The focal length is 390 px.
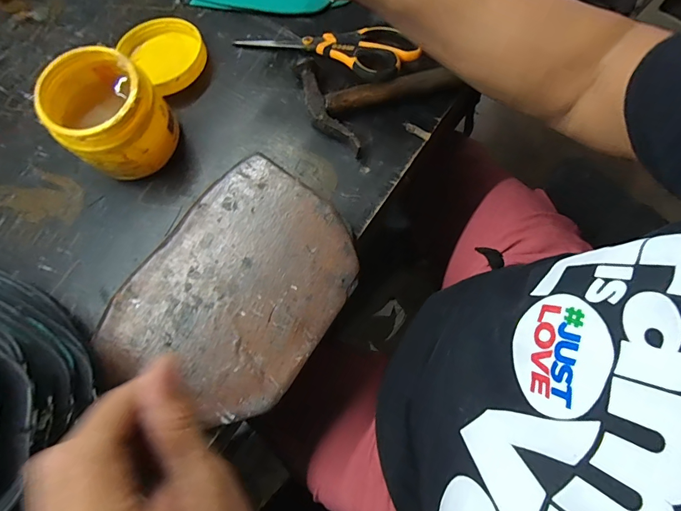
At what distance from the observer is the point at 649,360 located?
187 millimetres

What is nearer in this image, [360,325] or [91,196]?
[91,196]

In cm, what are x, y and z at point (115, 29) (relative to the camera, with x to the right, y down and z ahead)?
(-25.8, -25.9, 45.2)

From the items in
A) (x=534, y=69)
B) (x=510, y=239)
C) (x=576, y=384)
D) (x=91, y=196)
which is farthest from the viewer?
(x=510, y=239)

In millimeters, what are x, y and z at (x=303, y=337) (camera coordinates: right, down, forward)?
(-33, 72, 344)

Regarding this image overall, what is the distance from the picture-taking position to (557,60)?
0.30 m

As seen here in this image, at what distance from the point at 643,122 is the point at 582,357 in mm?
166

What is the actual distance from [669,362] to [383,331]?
940mm

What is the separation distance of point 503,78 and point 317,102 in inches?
6.86

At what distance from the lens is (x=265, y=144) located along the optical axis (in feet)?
1.35

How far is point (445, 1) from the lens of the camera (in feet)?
1.02

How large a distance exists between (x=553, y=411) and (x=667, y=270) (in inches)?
3.79

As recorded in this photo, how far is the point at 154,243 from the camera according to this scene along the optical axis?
39.0cm

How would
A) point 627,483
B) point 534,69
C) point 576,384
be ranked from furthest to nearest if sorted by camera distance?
point 534,69 → point 576,384 → point 627,483

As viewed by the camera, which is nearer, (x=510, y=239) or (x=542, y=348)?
(x=542, y=348)

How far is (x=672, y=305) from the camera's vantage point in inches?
7.18

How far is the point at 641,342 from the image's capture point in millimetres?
193

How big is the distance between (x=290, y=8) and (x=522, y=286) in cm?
39.1

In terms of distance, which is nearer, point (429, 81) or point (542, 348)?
point (542, 348)

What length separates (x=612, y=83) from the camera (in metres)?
0.29

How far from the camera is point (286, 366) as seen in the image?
338mm

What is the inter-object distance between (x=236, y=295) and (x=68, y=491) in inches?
8.72

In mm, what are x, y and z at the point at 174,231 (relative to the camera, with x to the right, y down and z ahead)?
(-158, -22, 375)
